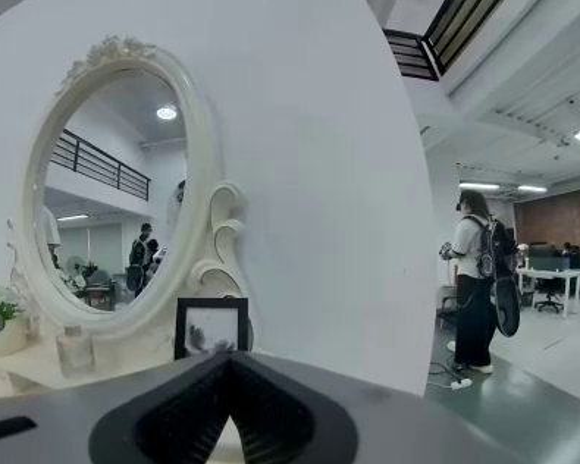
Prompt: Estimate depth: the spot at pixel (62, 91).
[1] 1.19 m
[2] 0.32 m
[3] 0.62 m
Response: 2

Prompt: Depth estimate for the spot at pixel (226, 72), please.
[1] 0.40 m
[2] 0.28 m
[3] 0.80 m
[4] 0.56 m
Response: 1

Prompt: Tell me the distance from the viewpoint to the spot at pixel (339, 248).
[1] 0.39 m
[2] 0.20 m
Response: 1

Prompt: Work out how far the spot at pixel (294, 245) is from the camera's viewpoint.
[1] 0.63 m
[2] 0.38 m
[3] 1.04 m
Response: 2

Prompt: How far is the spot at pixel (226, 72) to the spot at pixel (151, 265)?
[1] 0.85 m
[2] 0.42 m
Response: 2

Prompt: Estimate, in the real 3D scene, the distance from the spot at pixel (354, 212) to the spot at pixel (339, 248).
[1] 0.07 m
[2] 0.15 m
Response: 1

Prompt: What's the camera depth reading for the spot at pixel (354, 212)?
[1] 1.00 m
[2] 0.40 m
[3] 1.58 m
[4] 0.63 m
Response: 2

